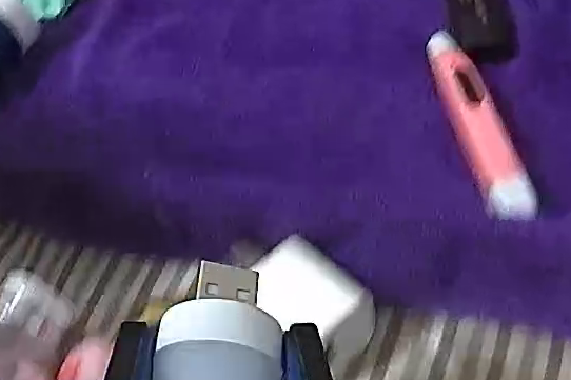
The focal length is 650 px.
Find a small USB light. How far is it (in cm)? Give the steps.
Location: (213, 373)
Endpoints: (154, 351), (280, 360)
Size in pixels = √((280 − 154)² + (360 − 351)²) = 126 px
Actual size ≈ 2.2 cm
Distance from the camera = focal length × actual size / size in pixels = 650 × 2.2 / 126 = 11.3 cm
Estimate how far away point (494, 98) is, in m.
0.22
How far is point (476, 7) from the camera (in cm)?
23.4
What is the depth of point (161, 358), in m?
0.11
